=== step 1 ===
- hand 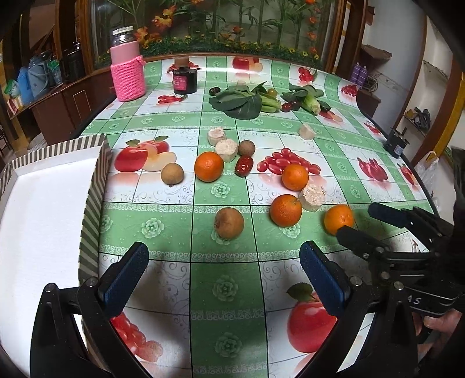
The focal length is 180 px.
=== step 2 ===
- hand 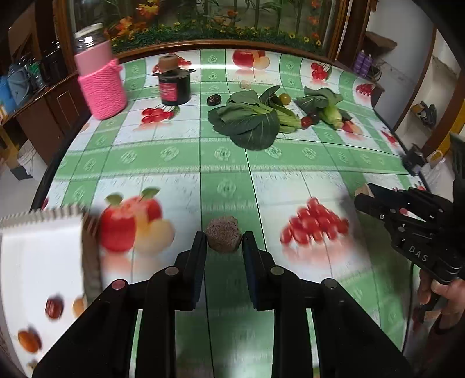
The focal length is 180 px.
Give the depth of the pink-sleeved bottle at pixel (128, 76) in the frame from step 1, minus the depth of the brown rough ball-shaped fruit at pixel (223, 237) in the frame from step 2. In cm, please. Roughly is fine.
18 centimeters
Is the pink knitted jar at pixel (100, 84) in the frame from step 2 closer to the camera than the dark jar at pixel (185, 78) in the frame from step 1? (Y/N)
Y
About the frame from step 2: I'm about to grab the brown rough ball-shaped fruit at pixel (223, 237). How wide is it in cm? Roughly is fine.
Around 2 centimeters
